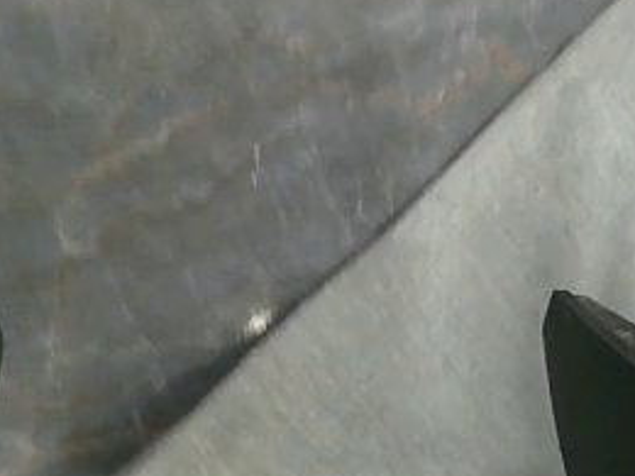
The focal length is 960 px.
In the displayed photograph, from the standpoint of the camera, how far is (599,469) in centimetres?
12.8

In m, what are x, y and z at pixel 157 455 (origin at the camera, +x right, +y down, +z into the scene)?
(-0.053, 0.071, 0.315)

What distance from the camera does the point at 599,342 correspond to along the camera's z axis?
0.127 meters

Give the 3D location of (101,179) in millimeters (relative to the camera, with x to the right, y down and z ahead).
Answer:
(-71, -19, 309)

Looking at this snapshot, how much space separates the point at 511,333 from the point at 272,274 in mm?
96

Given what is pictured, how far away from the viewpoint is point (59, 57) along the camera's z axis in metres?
0.305

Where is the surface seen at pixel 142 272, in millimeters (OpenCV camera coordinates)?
(-58, 11, 314)

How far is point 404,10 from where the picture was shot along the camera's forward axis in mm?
347

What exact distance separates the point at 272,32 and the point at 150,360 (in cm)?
11.9

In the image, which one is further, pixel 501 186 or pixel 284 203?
pixel 501 186

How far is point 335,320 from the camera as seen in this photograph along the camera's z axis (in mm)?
337

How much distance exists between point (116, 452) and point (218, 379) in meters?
0.041

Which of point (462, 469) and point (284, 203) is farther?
point (462, 469)

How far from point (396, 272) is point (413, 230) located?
16 millimetres

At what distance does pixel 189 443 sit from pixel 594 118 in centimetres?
19.6

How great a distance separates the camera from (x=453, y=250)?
353 mm

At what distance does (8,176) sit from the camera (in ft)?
0.982

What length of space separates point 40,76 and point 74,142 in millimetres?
24

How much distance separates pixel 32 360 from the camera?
302mm

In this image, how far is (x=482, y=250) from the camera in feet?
1.170
